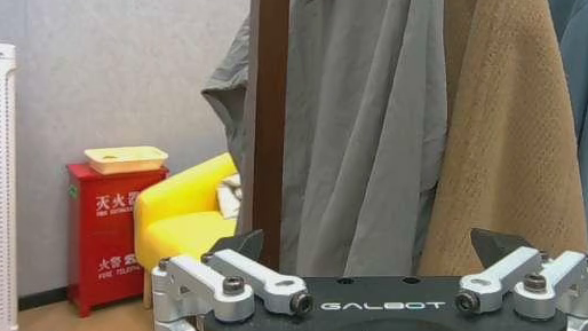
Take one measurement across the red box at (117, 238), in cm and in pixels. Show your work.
Physical size: about 48.6 cm
Edge pixels: (117, 174), (117, 299)
Size in pixels = 299 - 174 = 125 px
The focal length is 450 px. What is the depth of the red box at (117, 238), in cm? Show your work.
Depth = focal length * physical size / size in pixels = 450 * 48.6 / 125 = 175.0 cm
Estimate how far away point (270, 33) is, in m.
0.438
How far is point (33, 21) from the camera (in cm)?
174.0
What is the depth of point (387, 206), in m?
0.352
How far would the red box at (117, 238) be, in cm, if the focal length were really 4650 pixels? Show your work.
Depth = focal length * physical size / size in pixels = 4650 * 48.6 / 125 = 1807.9 cm
